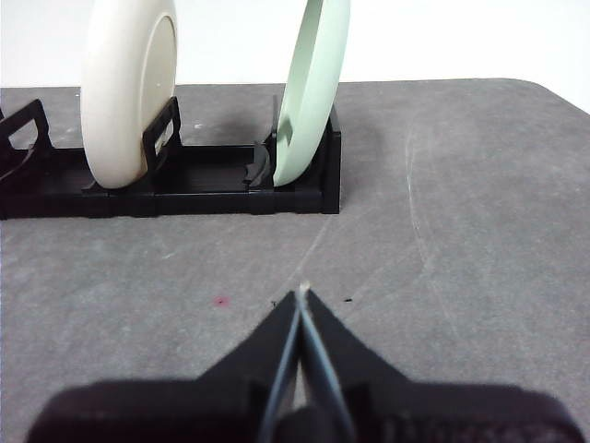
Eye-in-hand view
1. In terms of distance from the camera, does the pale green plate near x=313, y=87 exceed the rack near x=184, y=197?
no
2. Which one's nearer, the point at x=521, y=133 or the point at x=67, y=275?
the point at x=67, y=275
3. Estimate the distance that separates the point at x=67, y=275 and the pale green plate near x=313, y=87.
0.232 meters
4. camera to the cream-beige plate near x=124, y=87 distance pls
0.301 meters
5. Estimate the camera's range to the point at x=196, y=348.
0.260 meters
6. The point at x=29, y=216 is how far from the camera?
0.380 meters
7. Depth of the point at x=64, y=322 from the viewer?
0.278 meters
